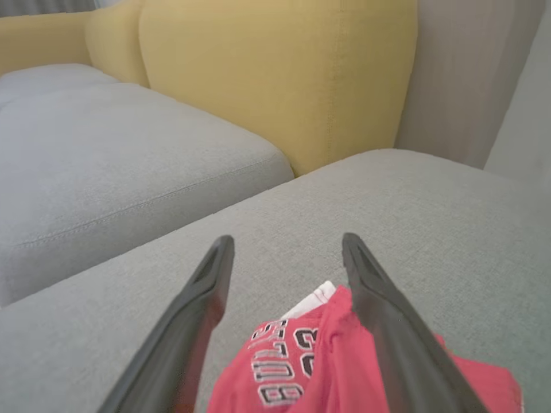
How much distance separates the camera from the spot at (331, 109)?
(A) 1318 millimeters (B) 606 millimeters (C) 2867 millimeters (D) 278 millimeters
(B)
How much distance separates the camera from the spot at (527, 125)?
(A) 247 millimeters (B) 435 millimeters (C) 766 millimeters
(C)
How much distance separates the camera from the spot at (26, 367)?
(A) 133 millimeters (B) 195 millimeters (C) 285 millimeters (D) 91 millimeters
(B)
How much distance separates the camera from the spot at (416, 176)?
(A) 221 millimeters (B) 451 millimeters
(B)
